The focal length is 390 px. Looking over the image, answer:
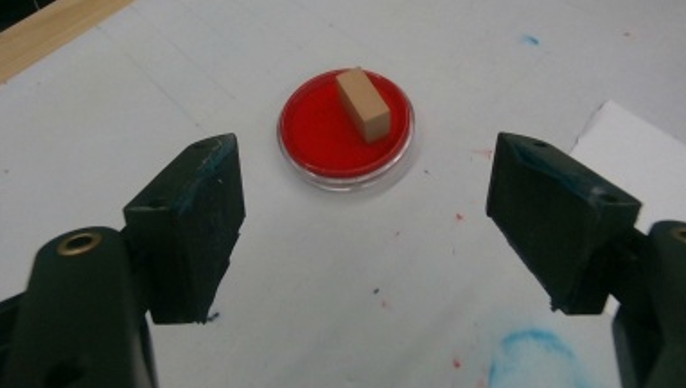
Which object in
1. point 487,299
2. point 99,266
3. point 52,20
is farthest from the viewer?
point 52,20

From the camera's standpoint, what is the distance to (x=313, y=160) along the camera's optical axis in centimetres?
21.7

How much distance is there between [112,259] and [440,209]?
17.0cm

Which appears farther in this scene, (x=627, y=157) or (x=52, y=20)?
(x=52, y=20)

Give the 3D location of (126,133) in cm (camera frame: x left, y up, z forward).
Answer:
(14.4, 4.0, 25.9)

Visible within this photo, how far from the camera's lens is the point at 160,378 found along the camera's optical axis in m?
0.188

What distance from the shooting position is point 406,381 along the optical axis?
0.578 feet

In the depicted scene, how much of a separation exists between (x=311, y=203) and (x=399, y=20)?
0.501ft

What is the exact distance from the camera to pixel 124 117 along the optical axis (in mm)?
265

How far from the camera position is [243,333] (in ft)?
0.636

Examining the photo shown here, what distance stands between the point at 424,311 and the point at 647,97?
0.184m

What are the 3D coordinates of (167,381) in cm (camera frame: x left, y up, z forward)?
(8.3, -9.0, 18.7)

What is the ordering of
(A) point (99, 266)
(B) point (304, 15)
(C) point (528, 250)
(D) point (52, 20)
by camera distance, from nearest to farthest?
(A) point (99, 266) → (C) point (528, 250) → (B) point (304, 15) → (D) point (52, 20)

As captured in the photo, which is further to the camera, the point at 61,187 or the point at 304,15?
the point at 304,15

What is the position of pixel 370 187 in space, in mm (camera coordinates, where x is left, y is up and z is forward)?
(-16, 4, 221)

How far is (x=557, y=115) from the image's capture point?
0.227m

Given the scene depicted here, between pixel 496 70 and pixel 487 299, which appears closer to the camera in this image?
pixel 487 299

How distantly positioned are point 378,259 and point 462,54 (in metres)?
0.150

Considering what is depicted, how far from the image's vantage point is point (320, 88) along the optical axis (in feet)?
0.785

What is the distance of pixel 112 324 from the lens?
2.22 inches

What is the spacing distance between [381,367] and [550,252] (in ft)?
0.388

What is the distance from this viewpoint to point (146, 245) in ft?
0.246

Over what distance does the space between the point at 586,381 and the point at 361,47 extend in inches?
9.00
